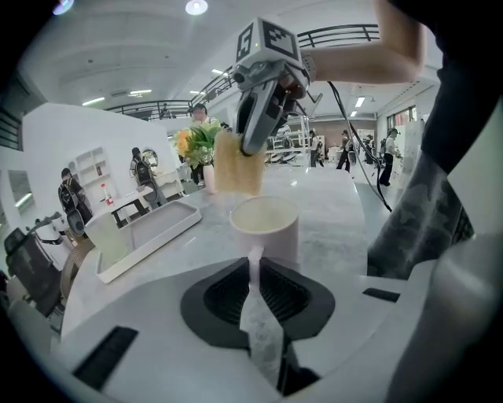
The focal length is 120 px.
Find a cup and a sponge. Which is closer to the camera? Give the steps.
Cup: at (264, 221), depth: about 13.1 cm
Sponge: at (238, 174), depth: about 17.0 cm
Compare the depths: 13.1 < 17.0
Answer: cup
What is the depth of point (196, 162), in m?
0.471
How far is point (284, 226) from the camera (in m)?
0.116
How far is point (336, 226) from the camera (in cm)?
21.7
